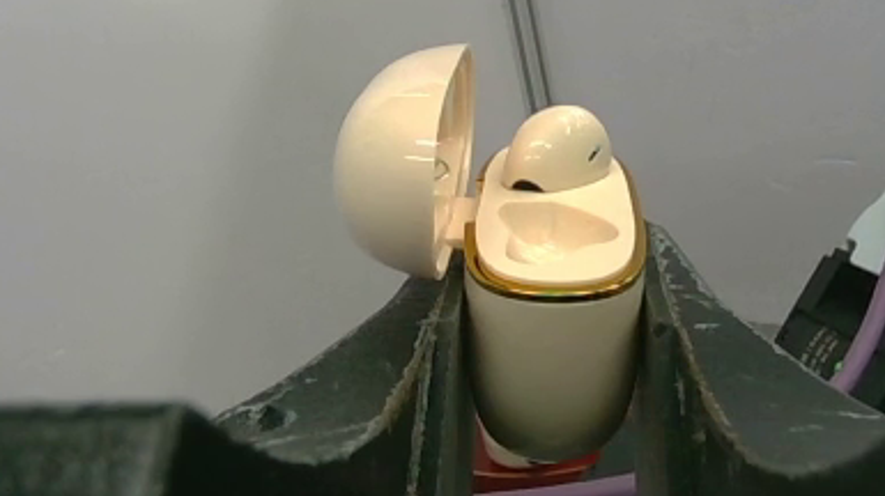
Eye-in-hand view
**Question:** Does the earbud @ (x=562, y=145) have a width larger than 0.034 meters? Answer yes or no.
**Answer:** no

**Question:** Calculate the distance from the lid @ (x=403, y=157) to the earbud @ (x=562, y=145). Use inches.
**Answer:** about 0.9 inches

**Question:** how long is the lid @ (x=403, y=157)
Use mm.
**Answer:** about 31 millimeters

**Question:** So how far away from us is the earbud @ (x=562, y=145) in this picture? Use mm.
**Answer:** about 132 millimeters

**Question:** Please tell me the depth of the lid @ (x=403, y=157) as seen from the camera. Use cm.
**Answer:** about 12.2 centimeters

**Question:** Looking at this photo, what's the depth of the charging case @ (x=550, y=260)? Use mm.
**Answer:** about 119 millimeters

